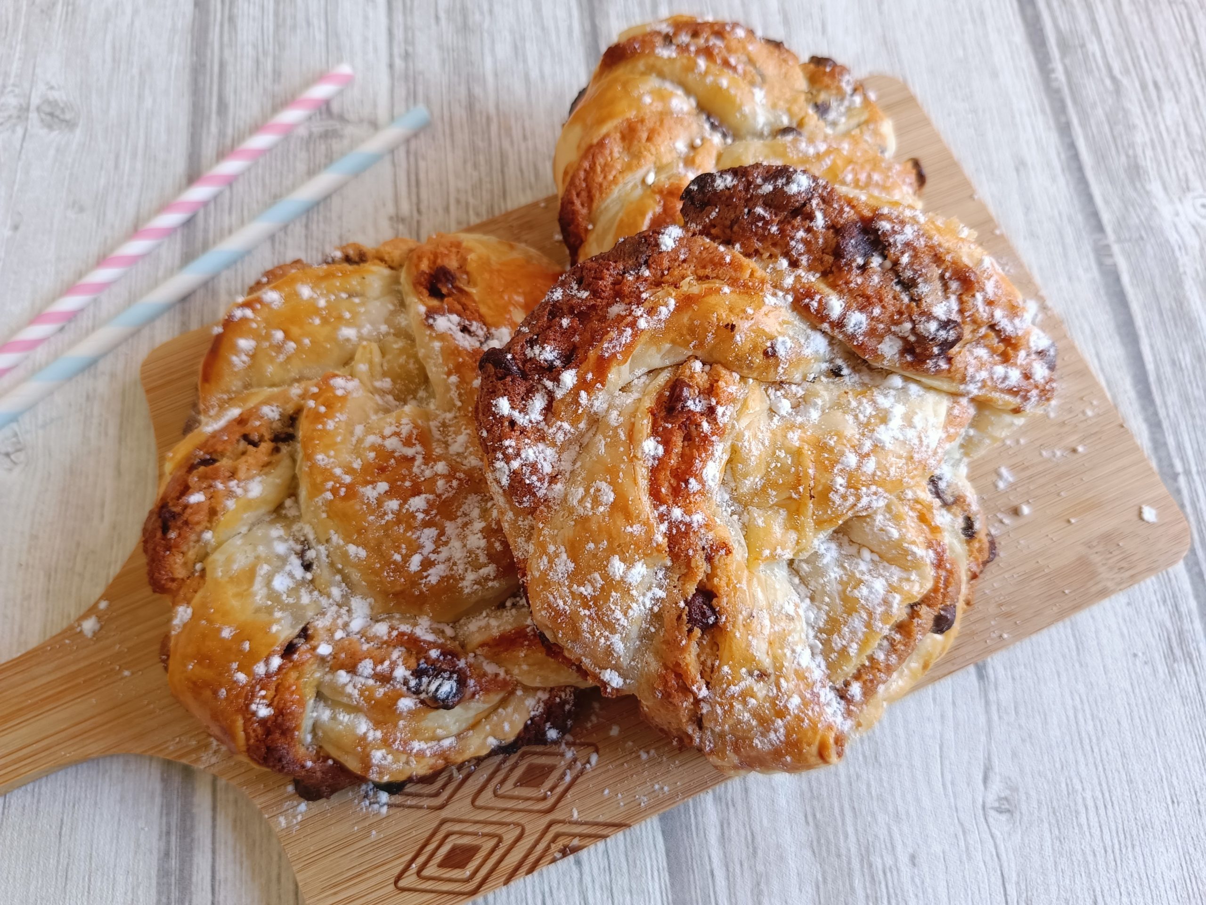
**Please work out how wide the pastry at 757,456 is.**
4.3 in

**how far away is the pastry at 757,456 from the camera in this shot**
9.8 in

